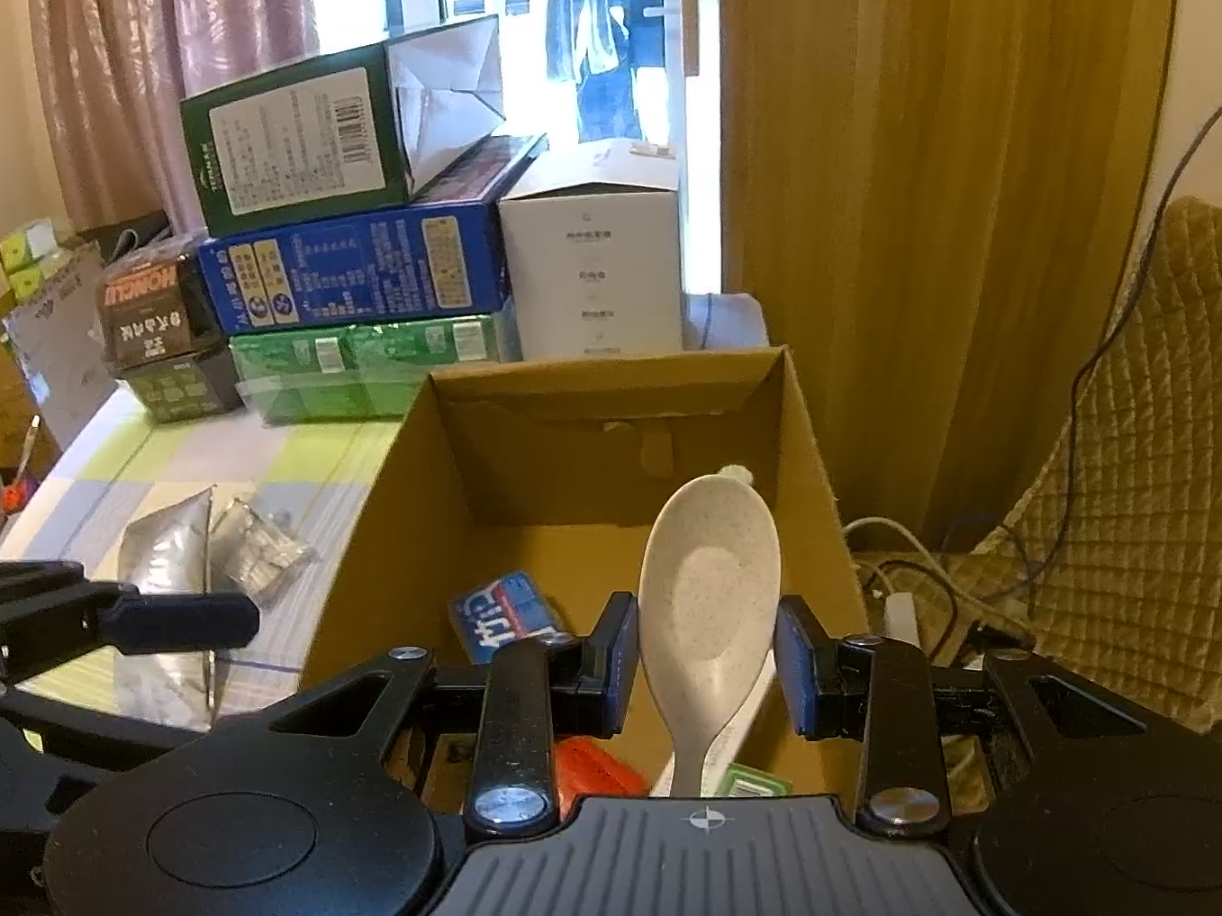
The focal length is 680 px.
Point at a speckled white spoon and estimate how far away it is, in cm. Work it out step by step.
Pixel: (710, 584)
Opposite edges: (709, 475), (709, 745)
Span in the image = 745 - 475 = 270 px
True span ≈ 6.0 cm
Depth = focal length * true span / span in the image = 680 * 6.0 / 270 = 15.1 cm
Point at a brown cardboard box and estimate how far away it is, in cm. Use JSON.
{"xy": [545, 470], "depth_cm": 42.2}
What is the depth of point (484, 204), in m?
0.443
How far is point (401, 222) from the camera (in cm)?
44.4
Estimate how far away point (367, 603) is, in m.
0.278
